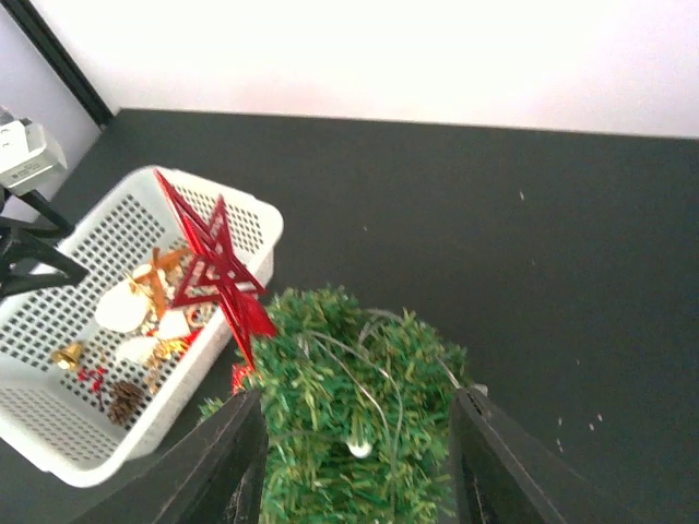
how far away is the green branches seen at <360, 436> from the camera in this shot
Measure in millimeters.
Its depth is about 248 millimetres.

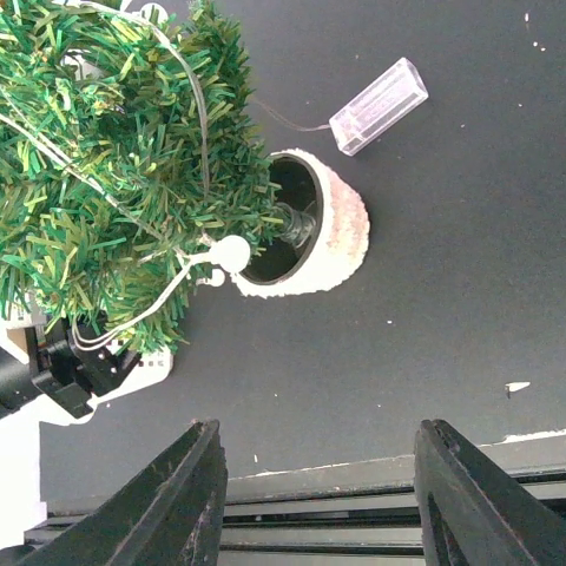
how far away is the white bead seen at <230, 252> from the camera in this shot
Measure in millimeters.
Its depth is about 212 millimetres.

